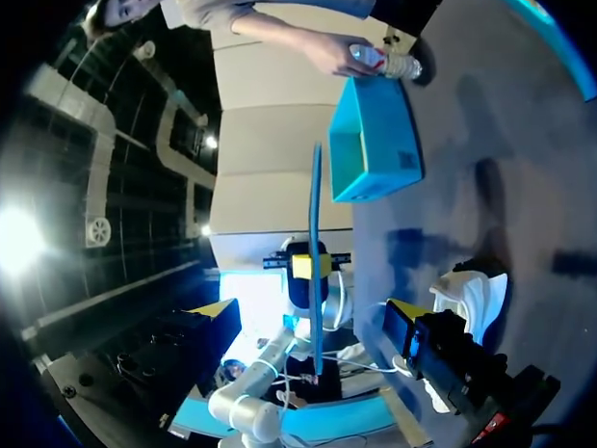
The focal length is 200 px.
**Question:** Give the depth of the surface at <324, 134> relative to the camera.
**Answer:** ~6.8 feet

**Question:** Tell me the distance from the viewpoint to the surface at <378, 378>.
**Answer:** ~3.5 feet

**Question:** Quick one: depth of the surface at <222, 139>?
**Answer:** ~6.8 feet

